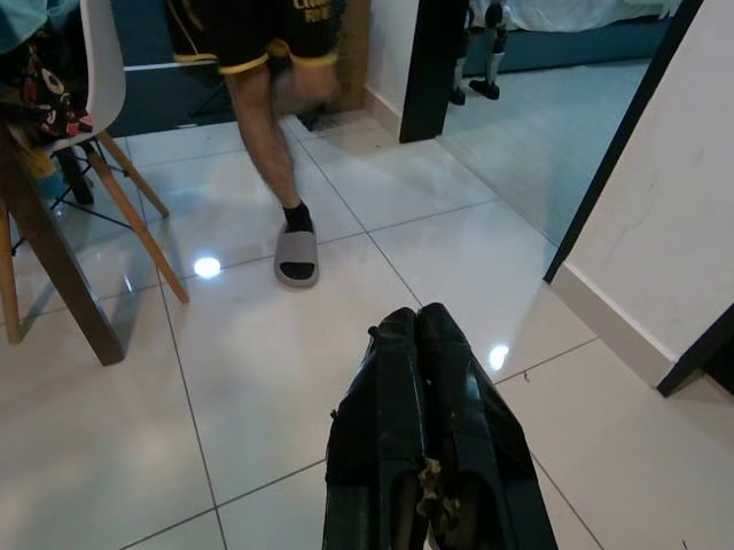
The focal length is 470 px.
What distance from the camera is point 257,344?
1.002m

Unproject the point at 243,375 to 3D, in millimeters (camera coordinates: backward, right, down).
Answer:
(-949, -256, 215)

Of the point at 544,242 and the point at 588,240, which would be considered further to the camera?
the point at 544,242

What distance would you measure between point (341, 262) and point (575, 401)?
0.631 metres

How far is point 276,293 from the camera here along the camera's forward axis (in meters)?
1.105

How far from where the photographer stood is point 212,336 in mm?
1005

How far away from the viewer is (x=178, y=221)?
1249mm

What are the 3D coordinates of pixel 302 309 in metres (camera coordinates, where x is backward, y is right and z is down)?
(-1.080, -0.154, 0.091)

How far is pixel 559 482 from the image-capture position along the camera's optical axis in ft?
2.797

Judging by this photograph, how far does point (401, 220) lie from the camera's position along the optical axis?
52.69 inches

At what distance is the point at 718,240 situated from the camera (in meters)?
0.834

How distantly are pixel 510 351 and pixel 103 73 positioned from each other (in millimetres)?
954

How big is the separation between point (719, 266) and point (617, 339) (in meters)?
0.285

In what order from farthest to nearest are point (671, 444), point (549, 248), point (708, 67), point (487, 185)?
point (487, 185) → point (549, 248) → point (671, 444) → point (708, 67)

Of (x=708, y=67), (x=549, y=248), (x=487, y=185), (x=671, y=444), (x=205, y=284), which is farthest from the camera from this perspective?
(x=487, y=185)

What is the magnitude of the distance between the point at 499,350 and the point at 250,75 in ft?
2.601

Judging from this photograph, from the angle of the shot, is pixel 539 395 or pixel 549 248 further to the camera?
pixel 549 248

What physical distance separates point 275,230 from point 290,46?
0.505 metres

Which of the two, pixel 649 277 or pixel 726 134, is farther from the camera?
pixel 649 277

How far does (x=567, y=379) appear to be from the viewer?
39.80 inches

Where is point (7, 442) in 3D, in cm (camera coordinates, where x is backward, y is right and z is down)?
(-82.2, -64.7, 30.8)

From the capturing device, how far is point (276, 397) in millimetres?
924

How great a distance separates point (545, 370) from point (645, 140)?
1.696ft
